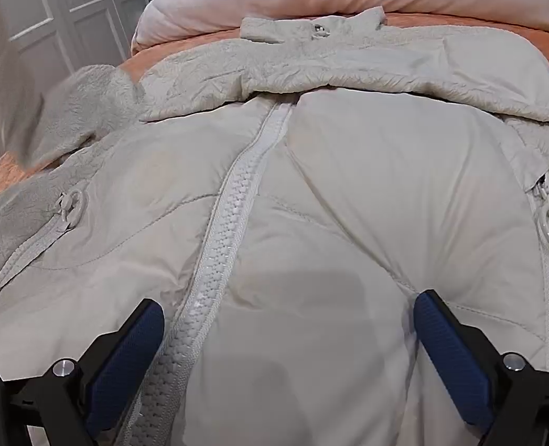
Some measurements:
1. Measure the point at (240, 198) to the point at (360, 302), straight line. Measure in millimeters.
Roughly 69 mm.
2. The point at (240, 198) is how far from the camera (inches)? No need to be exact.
Roughly 6 in.
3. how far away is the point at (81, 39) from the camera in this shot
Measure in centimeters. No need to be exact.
Roughly 121 cm.
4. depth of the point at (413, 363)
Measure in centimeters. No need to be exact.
Roughly 9 cm.
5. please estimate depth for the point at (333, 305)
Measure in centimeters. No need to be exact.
Roughly 11 cm.
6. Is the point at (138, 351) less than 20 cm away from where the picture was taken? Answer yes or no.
Yes.
